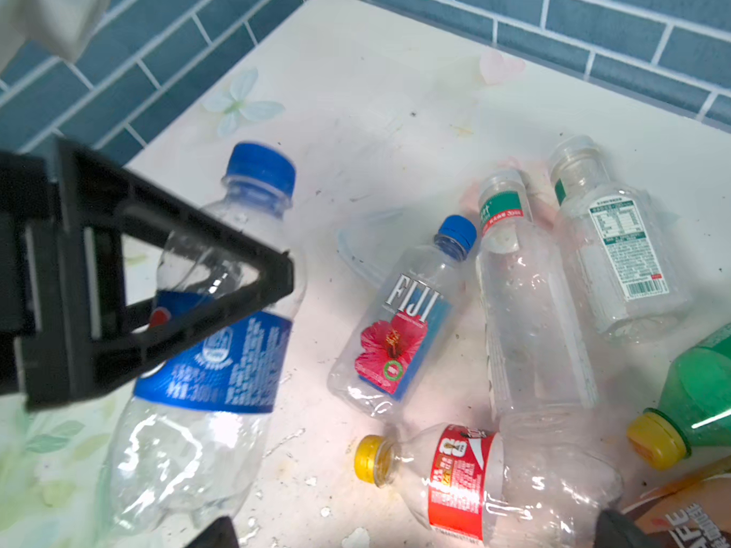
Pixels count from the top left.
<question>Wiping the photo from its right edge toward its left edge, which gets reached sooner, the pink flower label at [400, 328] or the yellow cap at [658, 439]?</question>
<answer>the yellow cap</answer>
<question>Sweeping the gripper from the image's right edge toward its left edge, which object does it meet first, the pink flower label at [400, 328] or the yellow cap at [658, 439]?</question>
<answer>the yellow cap</answer>
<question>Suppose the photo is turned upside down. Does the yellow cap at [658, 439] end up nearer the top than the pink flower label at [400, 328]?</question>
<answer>yes</answer>
